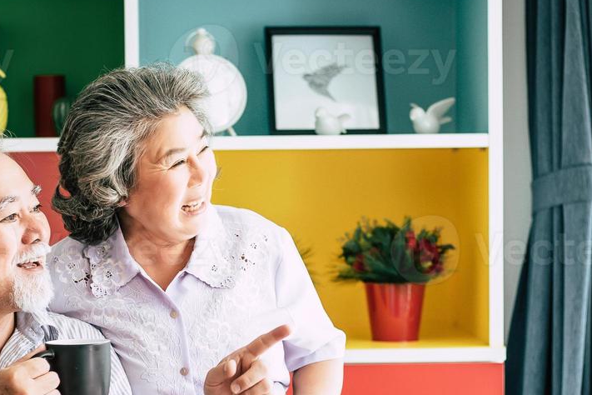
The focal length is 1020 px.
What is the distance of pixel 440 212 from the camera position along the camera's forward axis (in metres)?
2.67

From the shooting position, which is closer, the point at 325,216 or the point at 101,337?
the point at 101,337

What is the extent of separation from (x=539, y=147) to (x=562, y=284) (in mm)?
336

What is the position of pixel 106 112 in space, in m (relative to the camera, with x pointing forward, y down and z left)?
(1.75, -0.14, 0.32)

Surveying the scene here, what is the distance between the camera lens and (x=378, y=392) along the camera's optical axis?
227 cm

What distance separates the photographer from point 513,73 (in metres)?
2.76

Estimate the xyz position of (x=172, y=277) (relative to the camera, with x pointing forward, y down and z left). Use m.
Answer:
(1.78, 0.14, 0.22)

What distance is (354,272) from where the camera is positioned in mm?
2402

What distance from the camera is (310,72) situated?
2573 millimetres

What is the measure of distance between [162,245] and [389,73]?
108 centimetres

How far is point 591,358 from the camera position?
238cm

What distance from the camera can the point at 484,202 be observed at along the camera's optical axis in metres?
2.33

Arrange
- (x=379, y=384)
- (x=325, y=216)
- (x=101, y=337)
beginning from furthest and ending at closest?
(x=325, y=216) > (x=379, y=384) > (x=101, y=337)

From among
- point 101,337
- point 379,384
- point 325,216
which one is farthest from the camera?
point 325,216

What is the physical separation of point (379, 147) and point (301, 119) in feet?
1.00

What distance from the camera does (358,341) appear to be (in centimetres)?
247

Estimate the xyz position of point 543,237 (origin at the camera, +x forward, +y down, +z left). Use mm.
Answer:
(2488, 97, -595)

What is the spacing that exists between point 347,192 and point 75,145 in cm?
104

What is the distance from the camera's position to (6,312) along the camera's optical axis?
1515 millimetres

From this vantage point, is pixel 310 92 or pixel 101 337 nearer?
pixel 101 337

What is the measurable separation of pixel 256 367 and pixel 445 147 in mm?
1154

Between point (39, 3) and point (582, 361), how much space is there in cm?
159
